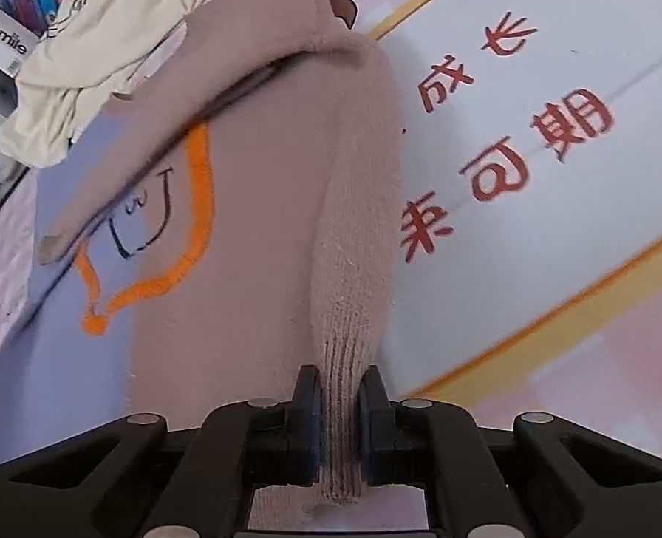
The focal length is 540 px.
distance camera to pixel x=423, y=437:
9.4 cm.
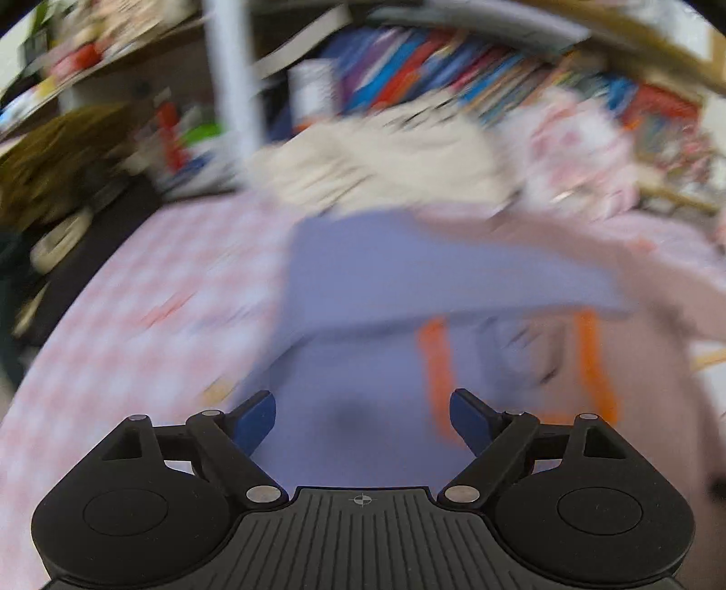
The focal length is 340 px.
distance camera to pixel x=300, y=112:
41.2 cm.
